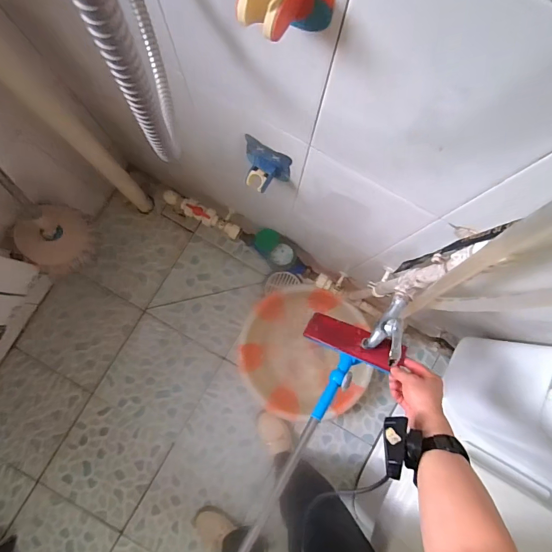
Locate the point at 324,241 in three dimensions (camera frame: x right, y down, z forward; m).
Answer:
(0.128, -0.092, 1.010)

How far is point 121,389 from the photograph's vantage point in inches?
47.26

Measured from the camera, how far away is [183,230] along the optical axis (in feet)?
4.134

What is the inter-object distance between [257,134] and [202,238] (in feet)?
2.442

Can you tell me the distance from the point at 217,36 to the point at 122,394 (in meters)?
1.097

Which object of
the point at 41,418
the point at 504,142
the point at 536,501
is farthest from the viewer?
the point at 41,418

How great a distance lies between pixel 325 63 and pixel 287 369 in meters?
0.958

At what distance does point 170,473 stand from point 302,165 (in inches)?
42.12

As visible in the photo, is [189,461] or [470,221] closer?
[470,221]

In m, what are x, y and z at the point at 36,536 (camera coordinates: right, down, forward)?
(-0.741, 0.806, 1.176)

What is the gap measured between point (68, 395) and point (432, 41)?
1.291 m

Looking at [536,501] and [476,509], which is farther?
[536,501]

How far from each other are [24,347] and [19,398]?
0.153 meters

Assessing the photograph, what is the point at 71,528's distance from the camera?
3.788 feet

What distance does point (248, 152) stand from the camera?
646mm

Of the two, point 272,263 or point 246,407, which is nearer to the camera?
point 272,263

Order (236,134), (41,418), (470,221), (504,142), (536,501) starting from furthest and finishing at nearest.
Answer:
(41,418)
(536,501)
(236,134)
(470,221)
(504,142)

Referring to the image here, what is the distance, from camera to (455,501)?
14.93 inches

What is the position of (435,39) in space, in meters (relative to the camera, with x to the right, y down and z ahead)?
(0.111, -0.165, 0.266)

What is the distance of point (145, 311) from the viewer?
4.013 ft

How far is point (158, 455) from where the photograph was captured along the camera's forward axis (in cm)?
118.6

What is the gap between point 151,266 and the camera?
4.019ft

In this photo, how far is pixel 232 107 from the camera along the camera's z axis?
0.542m
